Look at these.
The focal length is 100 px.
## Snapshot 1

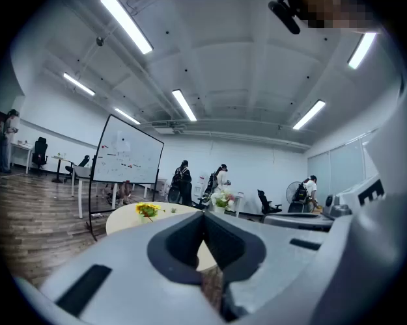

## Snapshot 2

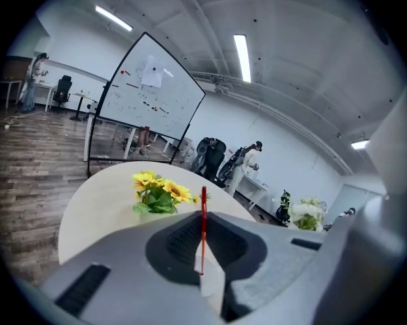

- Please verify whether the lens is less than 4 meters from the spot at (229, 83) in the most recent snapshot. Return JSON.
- {"value": true}
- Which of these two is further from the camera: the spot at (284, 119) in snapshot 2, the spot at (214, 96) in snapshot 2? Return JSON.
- {"value": "spot at (214, 96) in snapshot 2"}
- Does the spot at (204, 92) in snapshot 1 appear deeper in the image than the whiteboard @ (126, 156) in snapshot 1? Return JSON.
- {"value": true}
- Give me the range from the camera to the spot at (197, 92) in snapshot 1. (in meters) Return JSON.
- {"value_m": 2.68}
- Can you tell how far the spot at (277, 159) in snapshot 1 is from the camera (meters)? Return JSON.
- {"value_m": 3.14}
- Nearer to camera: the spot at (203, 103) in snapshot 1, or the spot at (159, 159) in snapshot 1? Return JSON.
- {"value": "spot at (159, 159) in snapshot 1"}
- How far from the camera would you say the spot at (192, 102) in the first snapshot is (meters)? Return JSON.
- {"value_m": 3.12}
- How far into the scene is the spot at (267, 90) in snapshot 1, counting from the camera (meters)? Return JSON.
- {"value_m": 2.07}
